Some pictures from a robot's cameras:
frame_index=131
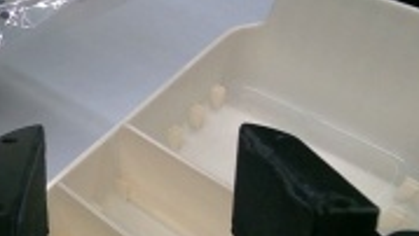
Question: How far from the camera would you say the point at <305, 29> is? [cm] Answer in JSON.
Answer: {"estimate_cm": 32.9}

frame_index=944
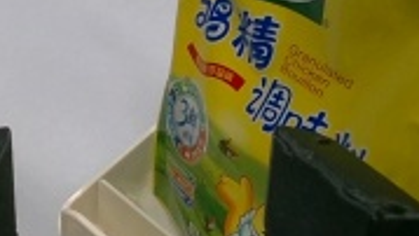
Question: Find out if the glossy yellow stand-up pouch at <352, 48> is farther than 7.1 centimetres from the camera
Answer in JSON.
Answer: {"estimate": true}

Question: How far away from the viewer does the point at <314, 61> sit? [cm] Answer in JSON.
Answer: {"estimate_cm": 19.0}

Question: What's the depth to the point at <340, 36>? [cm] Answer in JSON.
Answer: {"estimate_cm": 17.6}

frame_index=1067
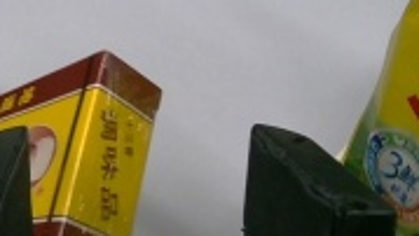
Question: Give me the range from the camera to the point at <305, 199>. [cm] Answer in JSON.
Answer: {"estimate_cm": 8.3}

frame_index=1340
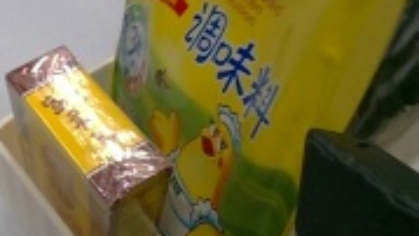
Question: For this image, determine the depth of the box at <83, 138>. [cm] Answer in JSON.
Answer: {"estimate_cm": 15.0}

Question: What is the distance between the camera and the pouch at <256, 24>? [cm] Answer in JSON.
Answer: {"estimate_cm": 16.2}

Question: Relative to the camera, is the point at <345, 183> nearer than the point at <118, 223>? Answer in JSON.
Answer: {"estimate": true}

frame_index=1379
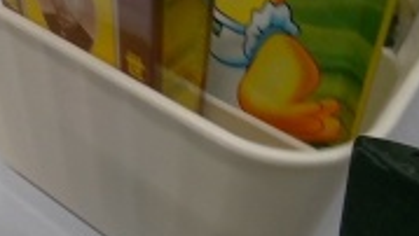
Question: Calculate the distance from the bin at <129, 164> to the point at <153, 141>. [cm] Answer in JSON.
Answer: {"estimate_cm": 1.8}

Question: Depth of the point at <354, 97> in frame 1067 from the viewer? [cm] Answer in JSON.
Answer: {"estimate_cm": 35.7}

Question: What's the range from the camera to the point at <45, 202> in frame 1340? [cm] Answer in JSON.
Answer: {"estimate_cm": 17.4}

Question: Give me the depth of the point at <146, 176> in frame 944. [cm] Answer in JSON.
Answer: {"estimate_cm": 30.7}

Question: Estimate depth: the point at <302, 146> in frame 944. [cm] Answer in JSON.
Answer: {"estimate_cm": 9.8}

